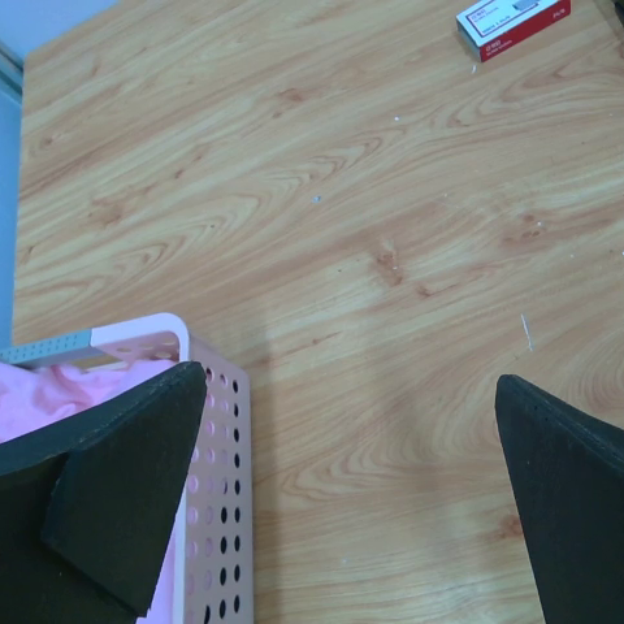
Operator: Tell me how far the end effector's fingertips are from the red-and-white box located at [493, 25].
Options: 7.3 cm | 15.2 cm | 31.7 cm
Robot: 31.7 cm
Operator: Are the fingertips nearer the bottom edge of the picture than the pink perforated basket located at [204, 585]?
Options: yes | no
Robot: no
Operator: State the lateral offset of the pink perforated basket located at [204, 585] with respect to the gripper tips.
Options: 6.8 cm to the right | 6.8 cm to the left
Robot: 6.8 cm to the left
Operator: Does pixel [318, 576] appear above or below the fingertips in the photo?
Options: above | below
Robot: below
